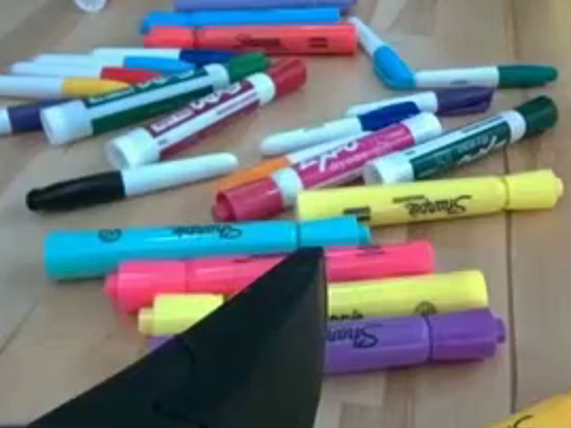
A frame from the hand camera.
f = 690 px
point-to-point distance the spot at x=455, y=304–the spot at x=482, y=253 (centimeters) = 5
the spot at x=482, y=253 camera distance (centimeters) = 29
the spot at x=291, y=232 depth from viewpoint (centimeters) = 28
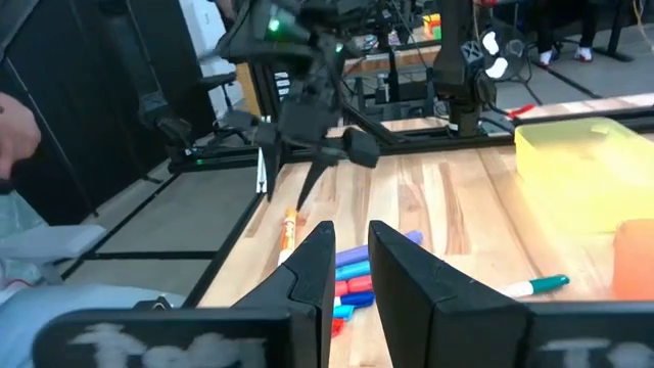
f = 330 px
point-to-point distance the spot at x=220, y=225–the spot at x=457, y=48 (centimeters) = 197
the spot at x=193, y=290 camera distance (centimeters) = 41
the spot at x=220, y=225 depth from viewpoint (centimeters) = 220
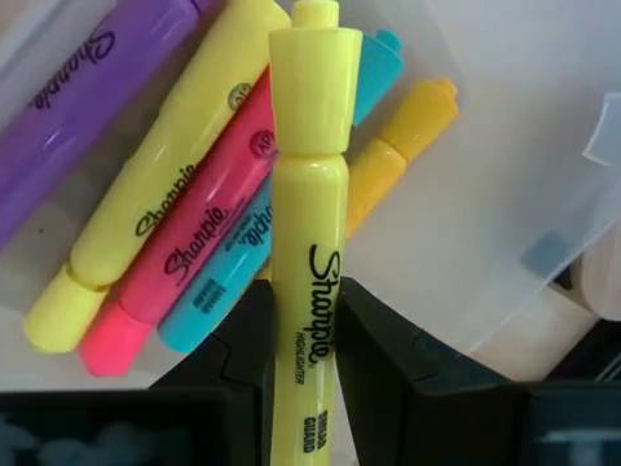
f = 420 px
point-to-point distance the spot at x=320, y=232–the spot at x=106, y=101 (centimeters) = 7
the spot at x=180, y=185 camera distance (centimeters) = 12
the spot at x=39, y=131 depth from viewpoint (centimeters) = 10
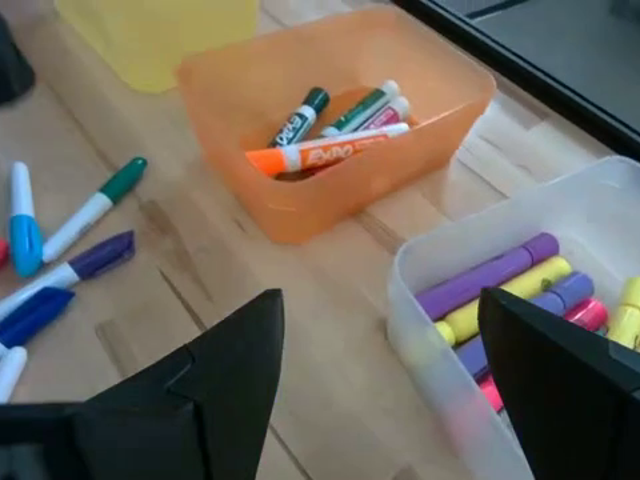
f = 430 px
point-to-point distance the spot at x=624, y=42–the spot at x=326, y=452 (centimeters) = 293
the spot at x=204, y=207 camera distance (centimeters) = 29
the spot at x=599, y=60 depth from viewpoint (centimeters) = 214
